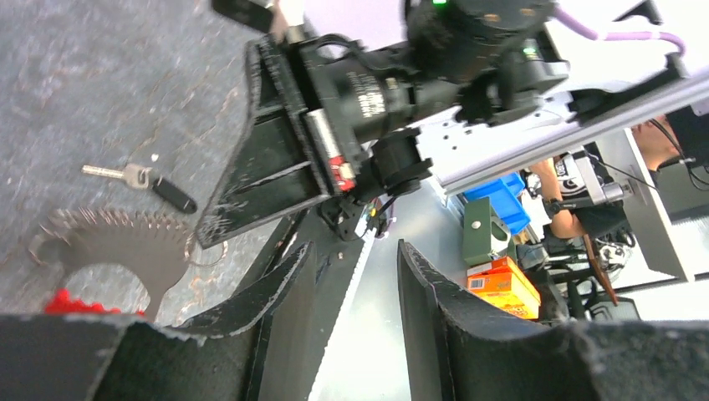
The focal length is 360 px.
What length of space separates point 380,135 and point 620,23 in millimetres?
293

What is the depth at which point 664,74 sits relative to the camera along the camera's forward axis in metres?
0.38

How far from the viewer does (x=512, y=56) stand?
0.25 metres

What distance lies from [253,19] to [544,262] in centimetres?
431.5

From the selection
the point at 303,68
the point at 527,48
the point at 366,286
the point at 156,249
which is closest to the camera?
the point at 303,68

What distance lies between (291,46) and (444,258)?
0.66 meters

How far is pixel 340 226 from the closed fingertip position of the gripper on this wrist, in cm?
38.8

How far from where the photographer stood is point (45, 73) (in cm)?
31.2

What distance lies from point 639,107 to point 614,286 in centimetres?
414.9

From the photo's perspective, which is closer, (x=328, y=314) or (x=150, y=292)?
(x=150, y=292)

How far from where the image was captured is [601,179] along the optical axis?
2.904ft

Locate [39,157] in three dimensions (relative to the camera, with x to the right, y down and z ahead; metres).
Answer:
(-0.259, -0.036, 0.289)

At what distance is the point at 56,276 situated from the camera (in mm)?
271

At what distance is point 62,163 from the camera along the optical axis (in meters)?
0.30

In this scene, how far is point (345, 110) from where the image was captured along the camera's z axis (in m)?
0.22

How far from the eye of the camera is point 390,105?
23.0 centimetres

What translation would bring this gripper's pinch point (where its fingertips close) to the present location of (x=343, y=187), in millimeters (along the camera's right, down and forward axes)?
(-8, -27, 59)

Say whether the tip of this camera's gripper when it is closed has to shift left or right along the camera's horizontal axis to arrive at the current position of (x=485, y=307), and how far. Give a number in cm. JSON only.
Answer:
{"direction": "right", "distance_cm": 3.0}

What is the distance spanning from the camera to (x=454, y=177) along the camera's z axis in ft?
2.93

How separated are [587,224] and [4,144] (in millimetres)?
1668

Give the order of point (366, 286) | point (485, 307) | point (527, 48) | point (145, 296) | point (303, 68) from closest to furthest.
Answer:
point (485, 307) < point (303, 68) < point (527, 48) < point (145, 296) < point (366, 286)

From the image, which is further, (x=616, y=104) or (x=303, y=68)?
(x=616, y=104)

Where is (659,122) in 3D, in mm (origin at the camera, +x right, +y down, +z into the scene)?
(681, -180, 813)

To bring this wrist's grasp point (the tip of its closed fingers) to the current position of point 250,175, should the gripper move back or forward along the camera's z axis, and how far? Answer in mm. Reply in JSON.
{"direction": "forward", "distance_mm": 64}

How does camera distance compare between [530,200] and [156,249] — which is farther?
[530,200]

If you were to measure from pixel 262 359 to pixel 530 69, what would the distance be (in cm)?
26.8

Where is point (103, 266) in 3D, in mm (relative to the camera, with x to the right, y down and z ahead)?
(-213, 54, 296)
